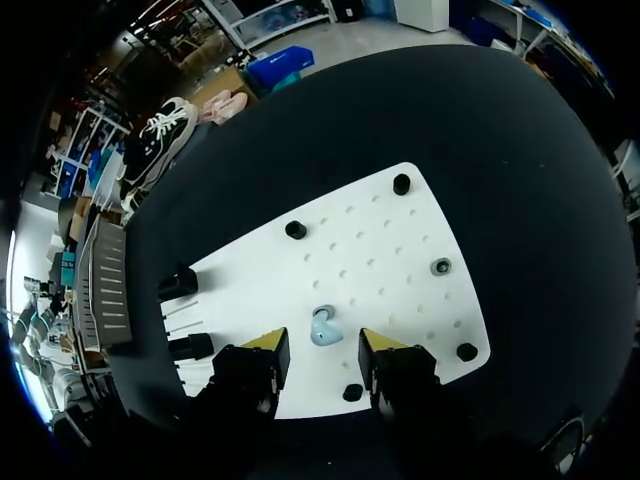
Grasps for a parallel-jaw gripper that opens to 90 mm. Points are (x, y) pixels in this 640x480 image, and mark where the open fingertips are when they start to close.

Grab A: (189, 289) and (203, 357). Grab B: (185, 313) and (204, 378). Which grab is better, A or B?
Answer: B

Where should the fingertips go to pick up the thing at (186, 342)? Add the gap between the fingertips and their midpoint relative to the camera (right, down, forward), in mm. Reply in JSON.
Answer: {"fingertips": [[189, 325], [203, 367]], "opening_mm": 43, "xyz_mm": [-123, 91, 160]}

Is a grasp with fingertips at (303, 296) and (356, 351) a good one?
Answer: Yes

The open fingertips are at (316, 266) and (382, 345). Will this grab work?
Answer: No

